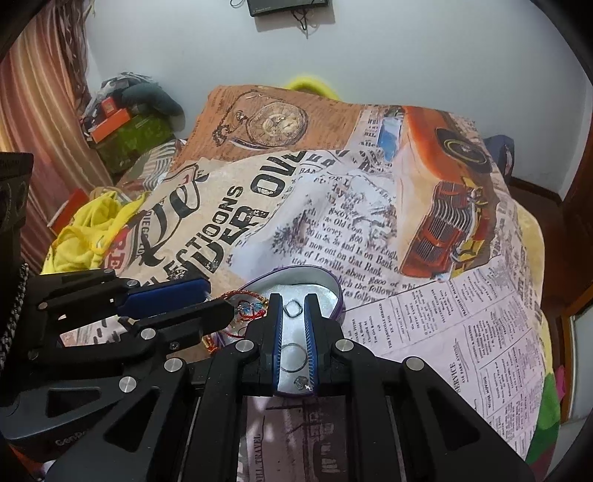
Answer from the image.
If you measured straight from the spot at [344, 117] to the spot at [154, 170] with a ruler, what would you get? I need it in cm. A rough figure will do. Roughly 78cm.
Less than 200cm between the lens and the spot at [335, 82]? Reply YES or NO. YES.
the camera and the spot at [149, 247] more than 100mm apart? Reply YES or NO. YES.
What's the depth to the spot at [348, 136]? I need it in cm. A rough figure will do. Roughly 44cm.
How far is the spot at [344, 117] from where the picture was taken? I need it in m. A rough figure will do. Roughly 0.52m.
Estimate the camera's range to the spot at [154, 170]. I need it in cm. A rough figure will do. Roughly 82cm.
